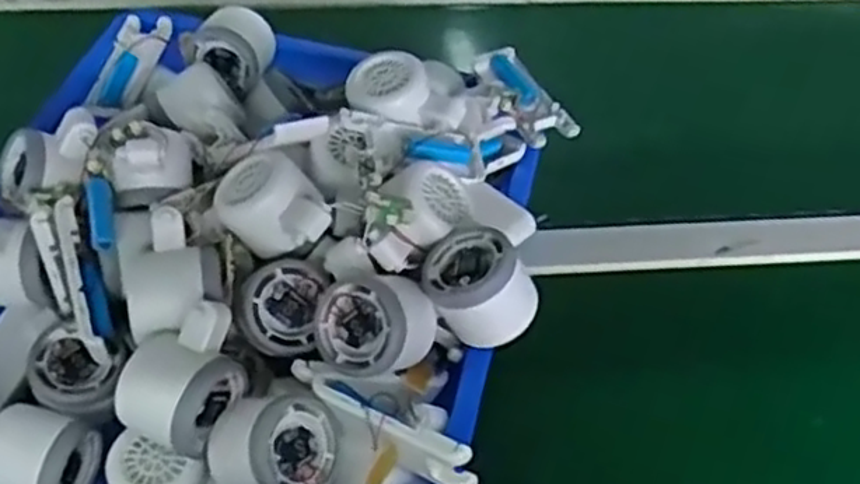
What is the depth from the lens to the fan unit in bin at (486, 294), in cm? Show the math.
Edge pixels: (447, 234), (514, 339)
True size across the view ≈ 7.7 cm
Size in pixels = √((514 − 447)² + (339 − 234)²) = 125 px
Focal length ≈ 890 px
Depth = focal length × true size ÷ size in pixels = 890 × 7.7 ÷ 125 = 54.8 cm
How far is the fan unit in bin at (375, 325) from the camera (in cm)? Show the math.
Edge pixels: (314, 325), (437, 325)
True size across the view ≈ 7.4 cm
Size in pixels = 437 − 314 = 123 px
Depth = focal length × true size ÷ size in pixels = 890 × 7.4 ÷ 123 = 53.5 cm
